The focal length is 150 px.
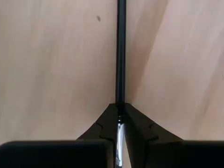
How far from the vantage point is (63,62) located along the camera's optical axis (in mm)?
101

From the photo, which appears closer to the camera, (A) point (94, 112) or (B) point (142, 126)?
(B) point (142, 126)

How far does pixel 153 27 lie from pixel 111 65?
0.119 ft

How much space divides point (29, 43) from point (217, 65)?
12.5 cm

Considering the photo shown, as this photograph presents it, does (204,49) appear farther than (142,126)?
Yes

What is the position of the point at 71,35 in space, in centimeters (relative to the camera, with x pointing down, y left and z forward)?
(-3.2, 2.7, 9.8)

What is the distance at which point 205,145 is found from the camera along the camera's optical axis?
35 mm

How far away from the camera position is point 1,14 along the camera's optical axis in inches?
3.77

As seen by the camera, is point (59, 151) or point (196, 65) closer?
point (59, 151)

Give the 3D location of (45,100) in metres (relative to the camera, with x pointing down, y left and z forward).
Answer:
(0.012, 0.047, 0.106)

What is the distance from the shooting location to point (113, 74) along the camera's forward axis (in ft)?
0.336

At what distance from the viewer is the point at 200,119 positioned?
4.25 inches

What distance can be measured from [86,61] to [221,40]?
0.088 meters

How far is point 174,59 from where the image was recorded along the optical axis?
0.101m

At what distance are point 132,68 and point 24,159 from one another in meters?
0.081

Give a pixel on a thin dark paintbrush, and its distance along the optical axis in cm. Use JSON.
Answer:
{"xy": [120, 51], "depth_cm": 9.8}

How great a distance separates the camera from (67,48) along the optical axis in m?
0.099

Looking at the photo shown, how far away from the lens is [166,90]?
4.10 inches
